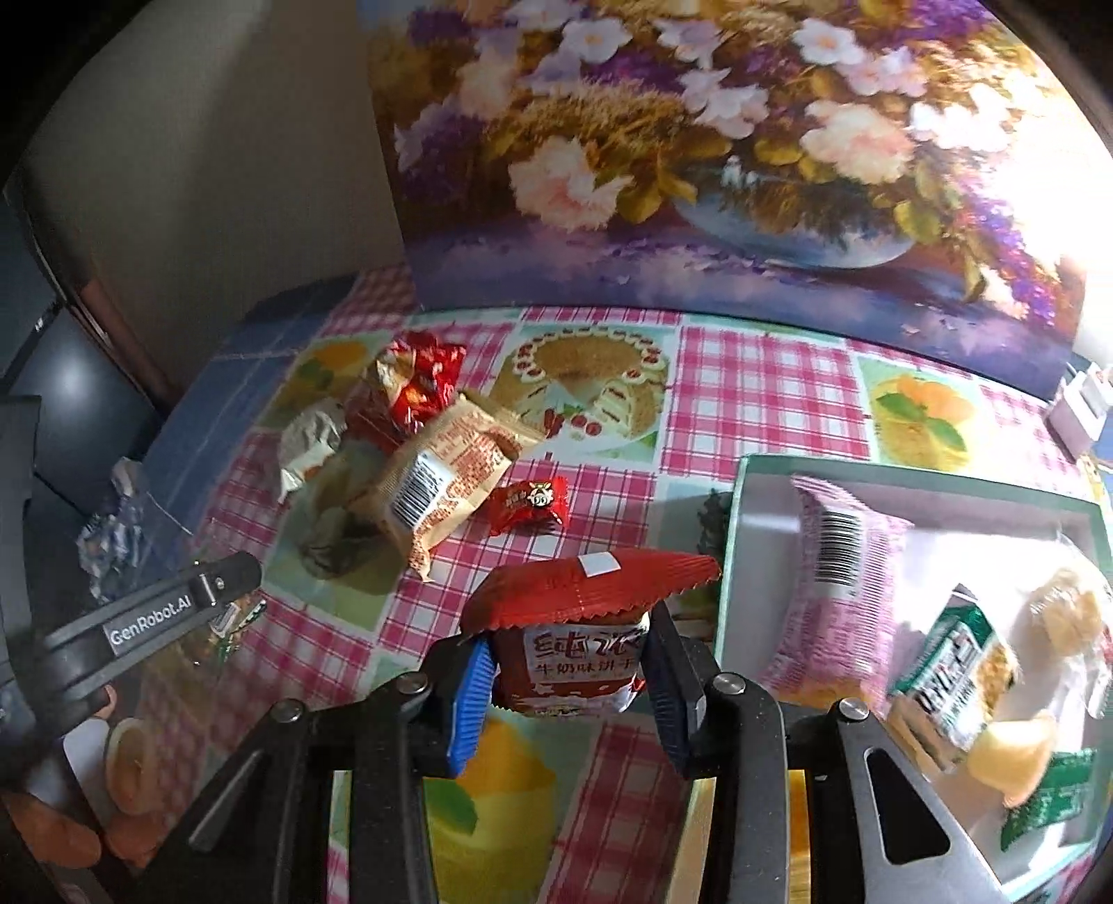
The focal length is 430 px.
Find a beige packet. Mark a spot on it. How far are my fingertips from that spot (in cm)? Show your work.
Where the fingertips would meet: at (566, 607), depth ~ 12.9 cm
Beige packet: at (446, 469), depth ~ 21.0 cm
Ahead = object depth - fingertip depth = 21.0 - 12.9 = 8.1 cm
Right of the fingertips ~ -6.0 cm
Down from the fingertips ~ -4.7 cm
Distance = sqrt(ahead**2 + right**2 + down**2) = sqrt(8.1**2 + (-6.0)**2 + (-4.7)**2) = 11.1 cm
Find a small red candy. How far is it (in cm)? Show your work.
Position in the image: (531, 500)
Edges: (487, 511), (567, 499)
Apparent span = sqrt((567 - 487)**2 + (511 - 499)**2) = 81 px
Physical span ~ 4.3 cm
Depth = focal length * physical span / apparent span = 430 * 4.3 / 81 = 22.8 cm
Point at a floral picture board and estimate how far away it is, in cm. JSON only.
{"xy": [759, 155], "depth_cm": 18.3}
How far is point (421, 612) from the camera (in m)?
0.206
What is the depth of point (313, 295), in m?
0.462
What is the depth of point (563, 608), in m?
0.086
